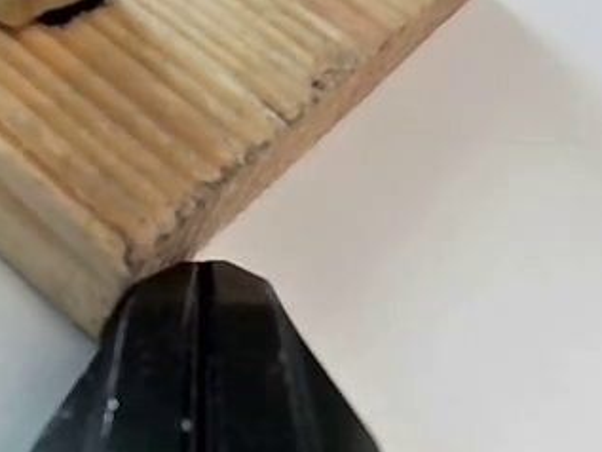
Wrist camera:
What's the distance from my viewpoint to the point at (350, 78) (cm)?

11.0 cm

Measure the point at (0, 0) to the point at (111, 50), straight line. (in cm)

1.7 cm

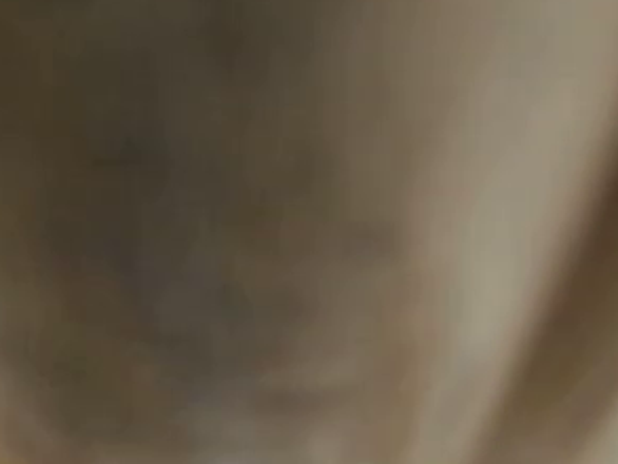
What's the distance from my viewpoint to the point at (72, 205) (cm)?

4.7 cm

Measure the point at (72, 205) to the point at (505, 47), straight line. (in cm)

3.2 cm

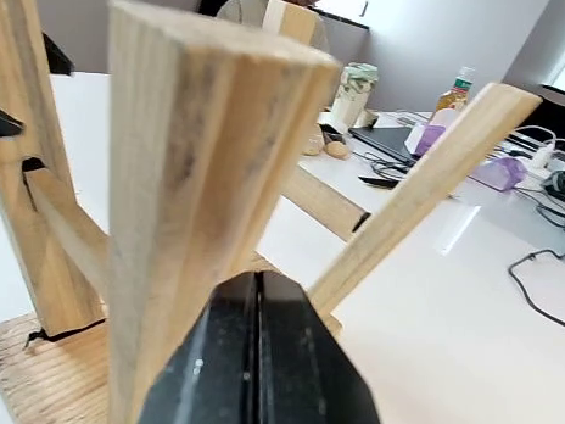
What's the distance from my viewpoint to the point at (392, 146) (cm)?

93.2 cm

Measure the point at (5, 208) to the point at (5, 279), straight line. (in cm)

13.1 cm

